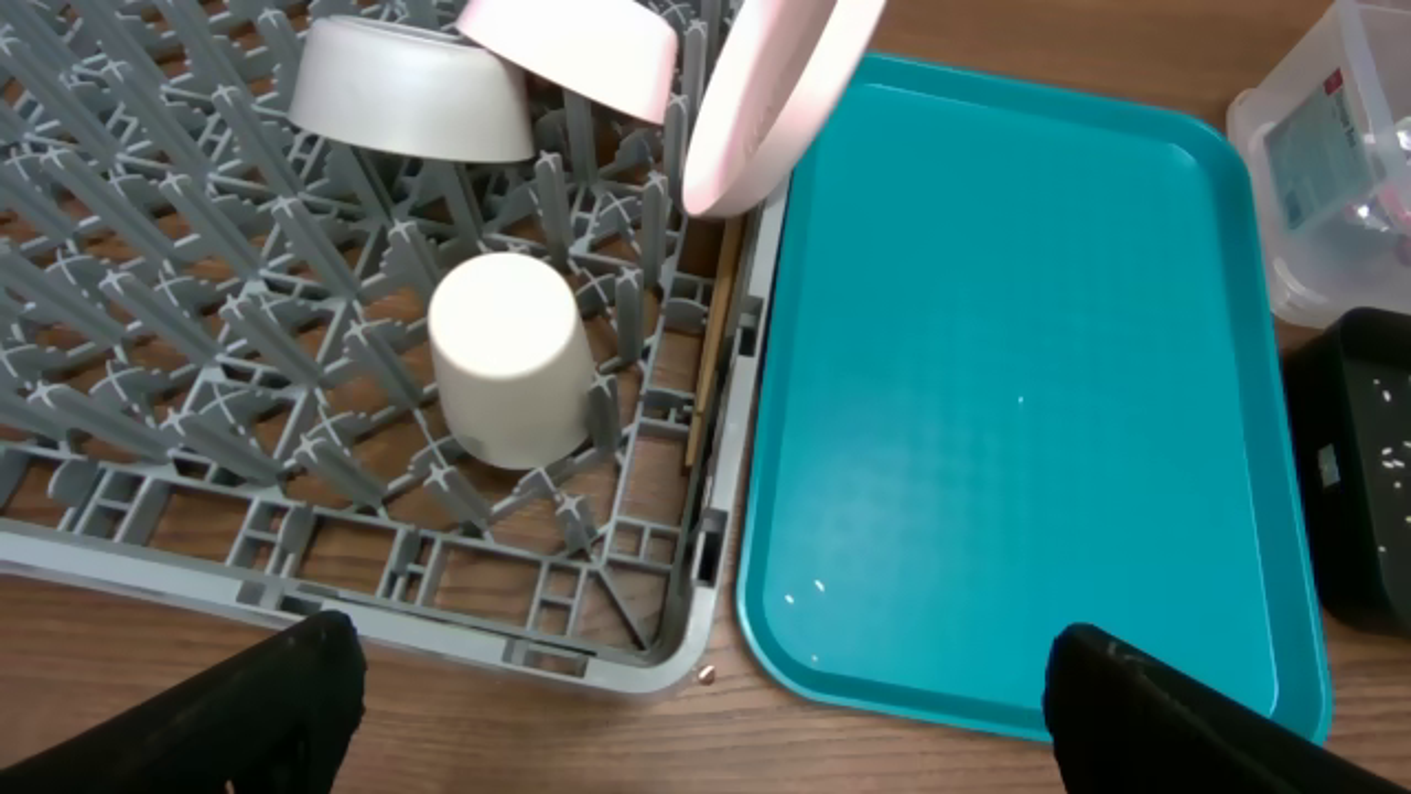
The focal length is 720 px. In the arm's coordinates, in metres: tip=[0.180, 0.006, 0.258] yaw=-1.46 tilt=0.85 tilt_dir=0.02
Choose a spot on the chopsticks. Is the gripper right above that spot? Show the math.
Chopsticks: at (711, 351)
Where the gripper would land: (653, 675)
Gap right in the picture ≈ 0.028 m
Gap up in the picture ≈ 0.160 m
Picture right, in the arm's axes = (cos(yaw), sin(yaw)) = (cos(-1.46), sin(-1.46)) = (0.111, -0.994)
Picture up, in the arm's axes = (-sin(yaw), cos(yaw)) = (0.994, 0.111)
Move = gap right × picture right + gap up × picture up = 0.028 × (0.111, -0.994) + 0.160 × (0.994, 0.111) = (0.162, -0.010) m
Target = tip + move = (0.180, 0.006) + (0.162, -0.010) = (0.342, -0.004) m
Distance to move = √(0.162² + (-0.010)²) = 0.162 m
Lined up (within 0.02 m)? 0.162 ≥ 0.02, so no
